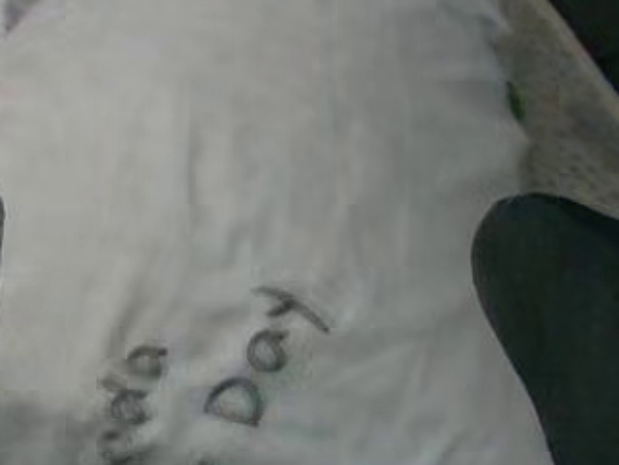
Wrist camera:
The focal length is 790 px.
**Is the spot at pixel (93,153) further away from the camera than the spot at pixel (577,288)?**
Yes.

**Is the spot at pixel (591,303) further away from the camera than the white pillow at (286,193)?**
No.

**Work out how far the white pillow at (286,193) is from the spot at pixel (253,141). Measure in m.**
0.032 metres.

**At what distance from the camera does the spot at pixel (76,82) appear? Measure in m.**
0.380 metres.

